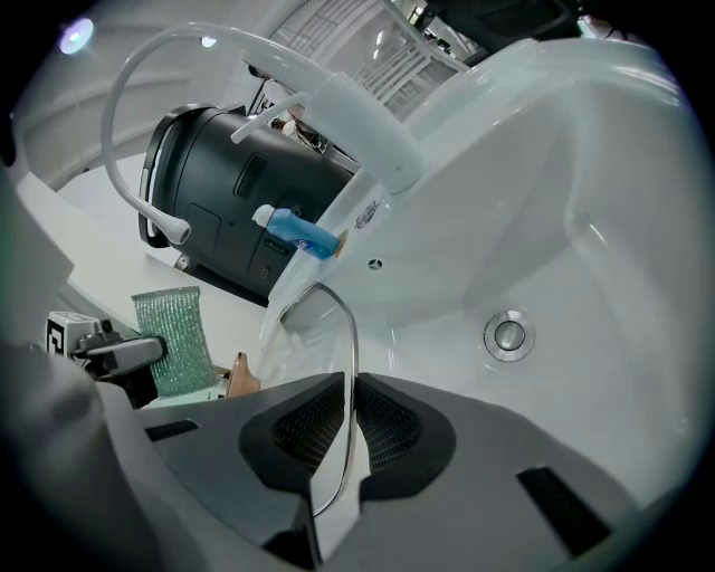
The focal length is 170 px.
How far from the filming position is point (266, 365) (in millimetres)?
315

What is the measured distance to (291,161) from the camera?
382 millimetres

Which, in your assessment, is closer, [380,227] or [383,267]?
[380,227]

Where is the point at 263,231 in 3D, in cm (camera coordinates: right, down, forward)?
(-27.3, -16.4, 45.9)

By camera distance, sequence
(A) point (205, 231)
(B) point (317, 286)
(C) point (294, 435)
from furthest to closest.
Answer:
1. (A) point (205, 231)
2. (B) point (317, 286)
3. (C) point (294, 435)

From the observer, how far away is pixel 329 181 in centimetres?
43.9

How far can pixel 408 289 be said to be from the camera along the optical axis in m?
0.22

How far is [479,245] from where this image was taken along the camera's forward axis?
6.14 inches

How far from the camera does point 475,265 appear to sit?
0.568ft

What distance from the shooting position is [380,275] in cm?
21.1

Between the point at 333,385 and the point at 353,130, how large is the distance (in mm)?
188

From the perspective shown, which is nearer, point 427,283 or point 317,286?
point 427,283

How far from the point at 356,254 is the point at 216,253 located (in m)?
0.54

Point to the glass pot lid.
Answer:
(317, 334)

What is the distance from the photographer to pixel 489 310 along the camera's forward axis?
17.9cm

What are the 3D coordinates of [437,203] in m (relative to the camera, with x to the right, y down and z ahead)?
(0.077, -0.077, 0.138)

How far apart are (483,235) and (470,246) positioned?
0.058ft

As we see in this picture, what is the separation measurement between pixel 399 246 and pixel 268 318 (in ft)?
1.20
